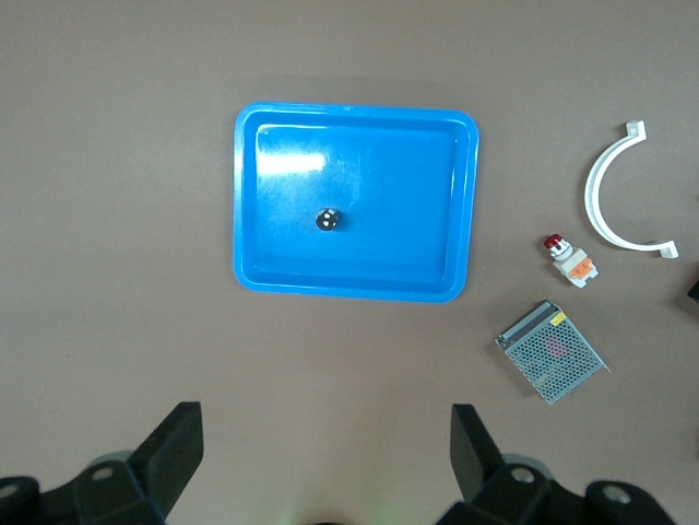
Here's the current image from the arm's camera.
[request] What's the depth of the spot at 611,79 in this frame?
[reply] 22.6 inches
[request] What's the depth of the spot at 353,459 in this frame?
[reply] 27.0 inches
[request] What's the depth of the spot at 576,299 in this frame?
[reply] 24.7 inches
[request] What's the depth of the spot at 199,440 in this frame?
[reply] 5.9 inches
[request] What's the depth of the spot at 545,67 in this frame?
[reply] 22.7 inches
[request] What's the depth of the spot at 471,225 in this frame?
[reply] 24.3 inches
